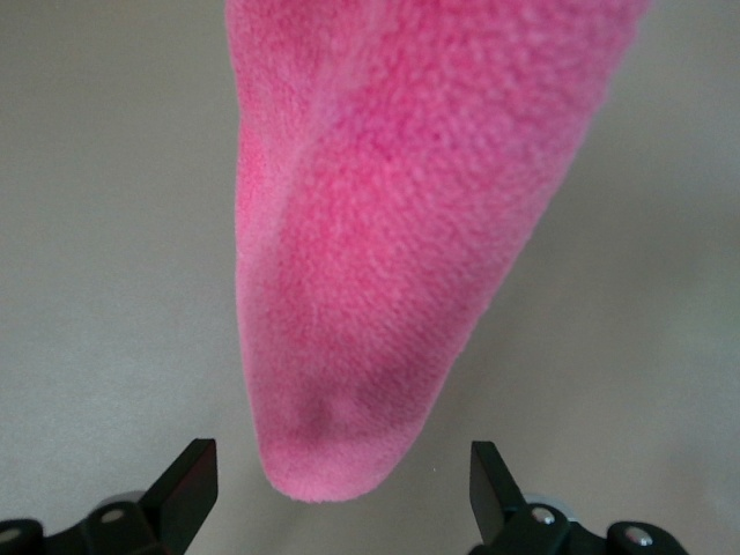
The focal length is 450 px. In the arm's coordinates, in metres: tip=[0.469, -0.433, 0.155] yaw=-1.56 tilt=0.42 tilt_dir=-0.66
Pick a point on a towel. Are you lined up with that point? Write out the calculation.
Towel: at (412, 130)
Spot straight below the gripper: (331, 443)
Offset right in the image ≈ 0.005 m
Offset up in the image ≈ 0.091 m
Image right, in the arm's axes = (cos(yaw), sin(yaw)) = (cos(-1.56), sin(-1.56)) = (0.011, -1.000)
Image up, in the arm's axes = (-sin(yaw), cos(yaw)) = (1.000, 0.011)
Move = offset right · image right + offset up · image up = 0.005 · (0.011, -1.000) + 0.091 · (1.000, 0.011) = (0.091, -0.004) m
Target = tip + move = (0.469, -0.433) + (0.091, -0.004) = (0.560, -0.437) m
Length of the move = √(0.091² + (-0.004)²) = 0.091 m
Lined up (within 0.02 m)? 0.091 ≥ 0.02, so no
